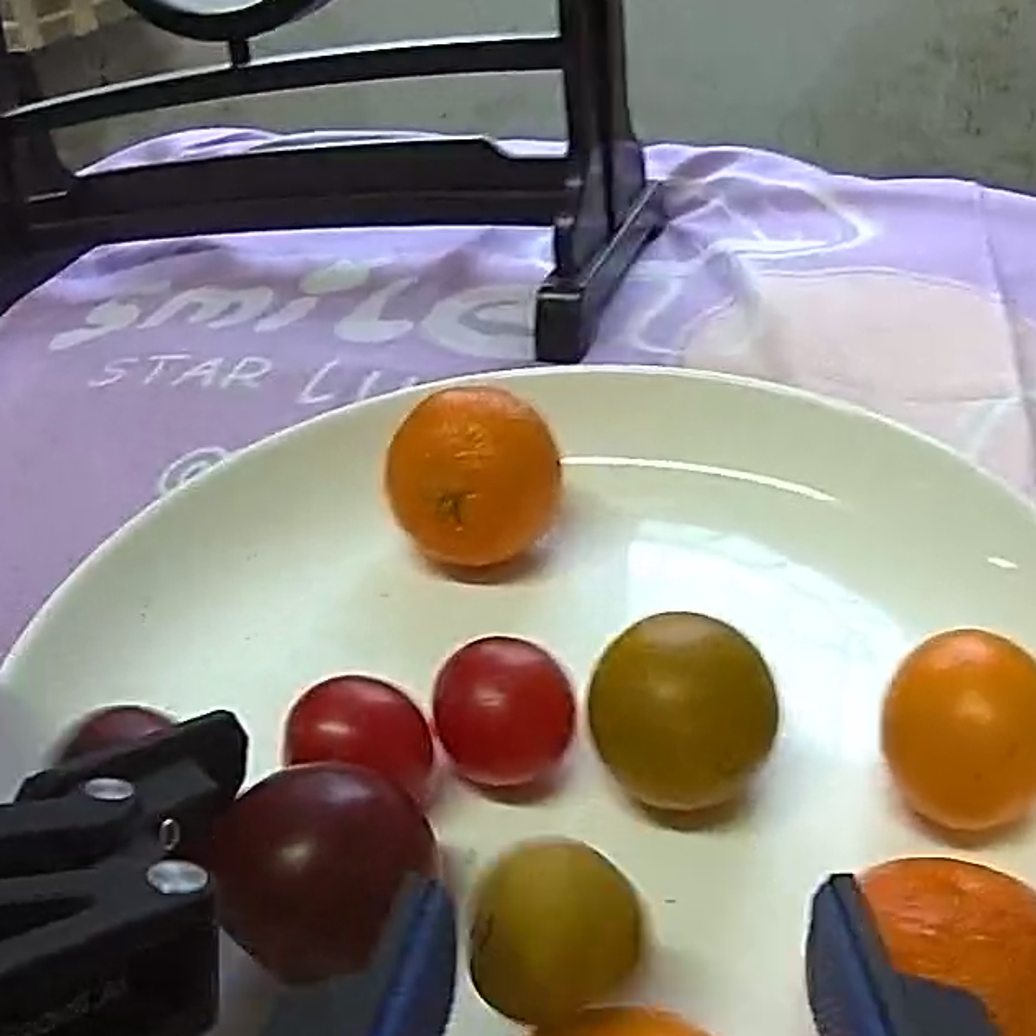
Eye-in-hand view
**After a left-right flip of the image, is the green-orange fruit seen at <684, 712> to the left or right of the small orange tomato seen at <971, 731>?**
right

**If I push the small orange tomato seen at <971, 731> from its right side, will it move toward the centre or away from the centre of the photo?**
toward the centre

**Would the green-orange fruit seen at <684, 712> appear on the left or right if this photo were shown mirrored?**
left

